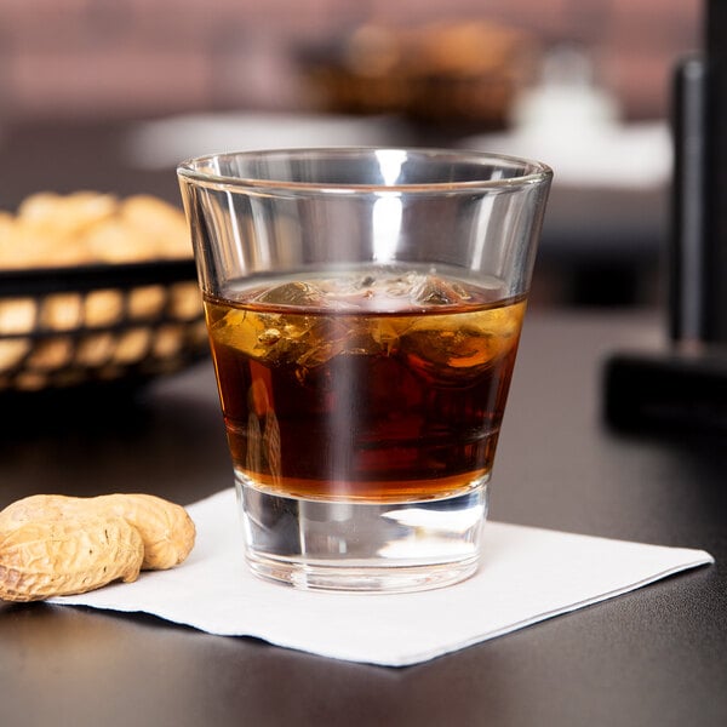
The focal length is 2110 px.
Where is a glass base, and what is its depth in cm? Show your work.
Location: (364, 539)
Edges: (247, 539), (480, 542)
Span in the image = √((480 − 247)² + (542 − 539)²) = 233 px
True span ≈ 5.7 cm
Depth = focal length × true span ÷ span in the image = 2110 × 5.7 ÷ 233 = 51.6 cm
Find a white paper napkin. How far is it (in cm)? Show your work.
Location: (391, 619)
Edges: (57, 600), (711, 561)
Span in the image = √((711 − 57)² + (600 − 561)²) = 655 px
True span ≈ 16.0 cm
Depth = focal length × true span ÷ span in the image = 2110 × 16.0 ÷ 655 = 51.5 cm
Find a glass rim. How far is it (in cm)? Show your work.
Location: (348, 187)
Edges: (177, 169), (551, 172)
Span in the image = √((551 − 177)² + (172 − 169)²) = 374 px
True span ≈ 9.2 cm
Depth = focal length × true span ÷ span in the image = 2110 × 9.2 ÷ 374 = 51.9 cm
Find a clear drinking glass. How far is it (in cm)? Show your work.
Location: (364, 348)
Edges: (364, 148), (364, 588)
Span in the image = 588 − 148 = 440 px
True span ≈ 10.8 cm
Depth = focal length × true span ÷ span in the image = 2110 × 10.8 ÷ 440 = 51.8 cm
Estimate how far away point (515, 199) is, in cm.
52.0
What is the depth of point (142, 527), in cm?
52.9
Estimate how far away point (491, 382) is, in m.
0.530
